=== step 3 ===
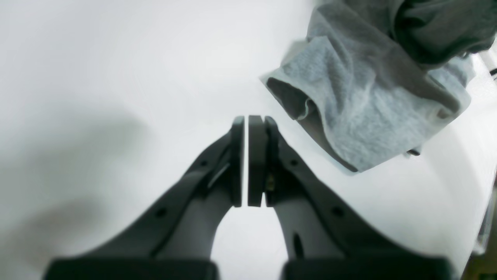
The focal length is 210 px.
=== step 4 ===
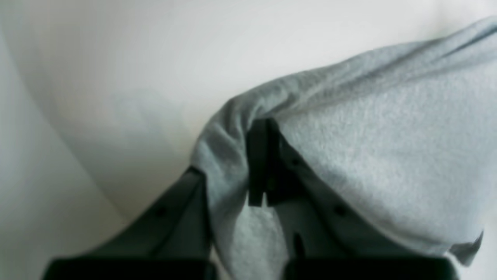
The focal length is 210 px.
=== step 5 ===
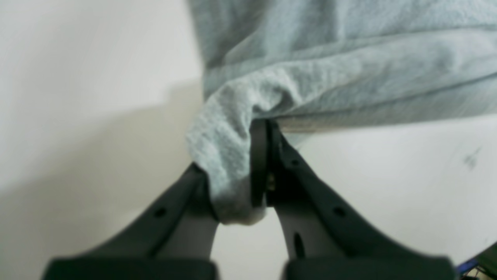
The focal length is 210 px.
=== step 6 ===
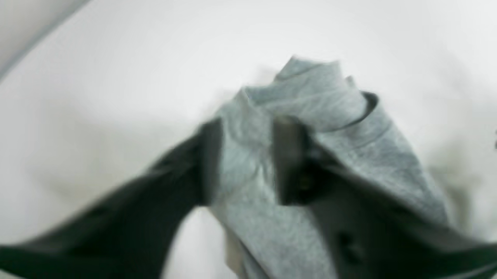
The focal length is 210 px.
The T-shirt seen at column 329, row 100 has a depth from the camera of 232 millimeters.
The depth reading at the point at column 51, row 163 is 270 millimeters.
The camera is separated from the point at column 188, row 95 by 268 millimeters.
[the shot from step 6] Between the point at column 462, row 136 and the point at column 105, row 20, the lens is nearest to the point at column 462, row 136.
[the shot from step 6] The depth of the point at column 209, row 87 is 267 millimeters.
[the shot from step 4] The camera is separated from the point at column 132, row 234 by 58 millimeters.
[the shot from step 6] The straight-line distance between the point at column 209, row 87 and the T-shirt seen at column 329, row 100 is 145 millimeters.
